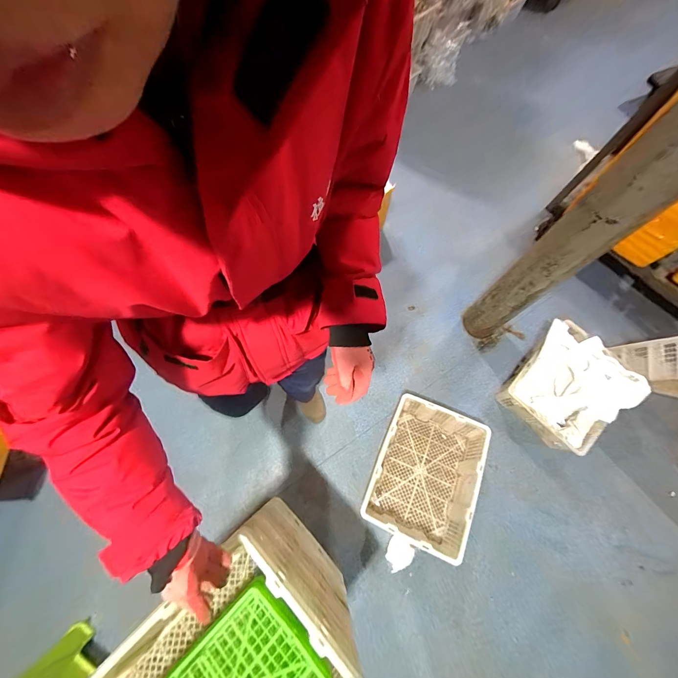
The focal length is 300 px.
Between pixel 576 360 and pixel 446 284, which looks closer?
pixel 576 360

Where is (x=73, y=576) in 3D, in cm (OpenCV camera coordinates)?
(-94.8, 84.9, 105.7)

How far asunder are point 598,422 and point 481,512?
0.561 m

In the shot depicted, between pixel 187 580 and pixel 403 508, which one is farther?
pixel 403 508

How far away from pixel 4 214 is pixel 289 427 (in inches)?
47.07

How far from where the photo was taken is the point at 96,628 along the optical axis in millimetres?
973

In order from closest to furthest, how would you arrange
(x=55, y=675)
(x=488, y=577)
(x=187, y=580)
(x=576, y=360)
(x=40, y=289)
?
(x=40, y=289) → (x=187, y=580) → (x=55, y=675) → (x=488, y=577) → (x=576, y=360)

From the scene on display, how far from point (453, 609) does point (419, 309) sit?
120.7cm

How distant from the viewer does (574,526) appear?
45.04 inches

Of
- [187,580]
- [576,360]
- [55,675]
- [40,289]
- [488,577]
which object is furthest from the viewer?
[576,360]

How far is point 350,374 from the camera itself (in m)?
0.448

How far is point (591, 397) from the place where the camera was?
1.137 m

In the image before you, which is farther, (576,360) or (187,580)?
(576,360)

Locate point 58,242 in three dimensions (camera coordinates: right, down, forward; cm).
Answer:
(-16.6, -5.7, 17.5)

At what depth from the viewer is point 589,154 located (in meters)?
1.785

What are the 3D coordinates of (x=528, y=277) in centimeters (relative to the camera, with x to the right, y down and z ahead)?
(66.7, -21.8, 104.6)

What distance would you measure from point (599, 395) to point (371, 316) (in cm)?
121.0

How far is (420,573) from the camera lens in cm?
107.8

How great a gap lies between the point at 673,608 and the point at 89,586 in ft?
6.896

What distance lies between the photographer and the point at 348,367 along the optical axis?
448mm

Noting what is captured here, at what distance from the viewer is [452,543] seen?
1053 millimetres

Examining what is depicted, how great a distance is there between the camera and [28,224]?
16.3 cm

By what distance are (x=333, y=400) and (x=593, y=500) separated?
1.118m
